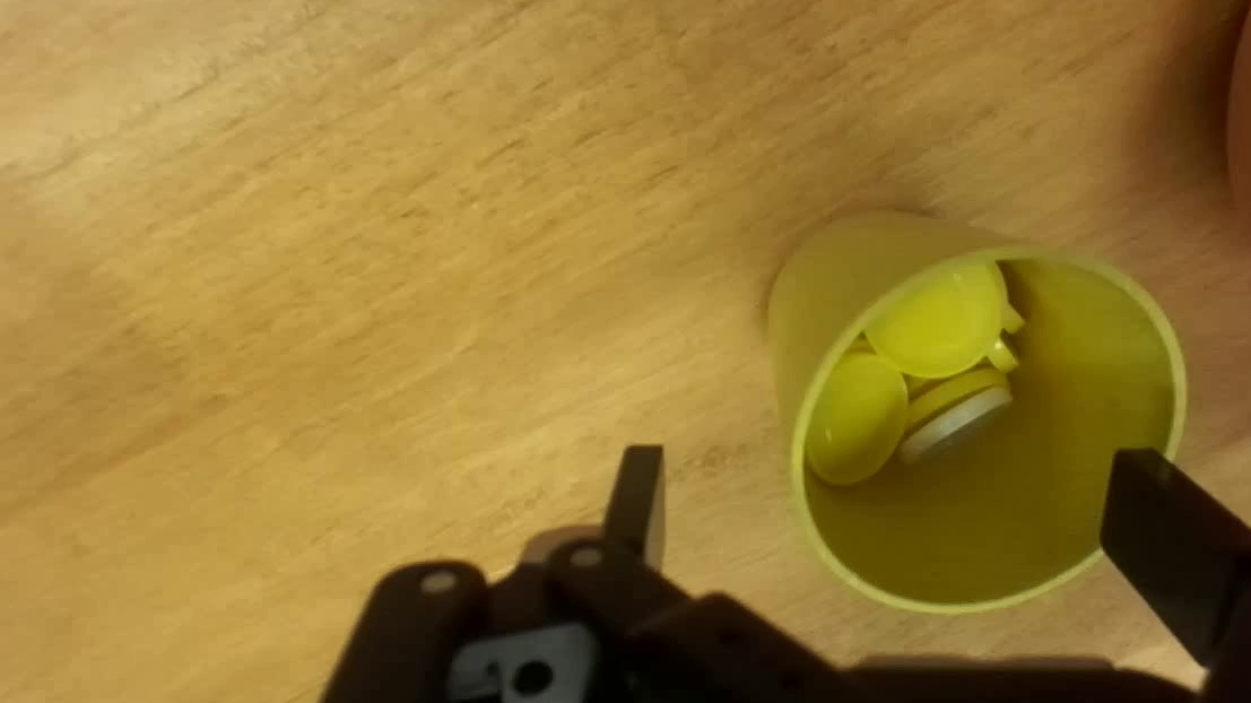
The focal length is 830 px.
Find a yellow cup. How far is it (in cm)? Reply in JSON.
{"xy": [962, 532], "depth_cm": 18.5}
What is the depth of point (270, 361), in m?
0.22
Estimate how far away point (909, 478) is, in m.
0.20
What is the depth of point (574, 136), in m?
0.20
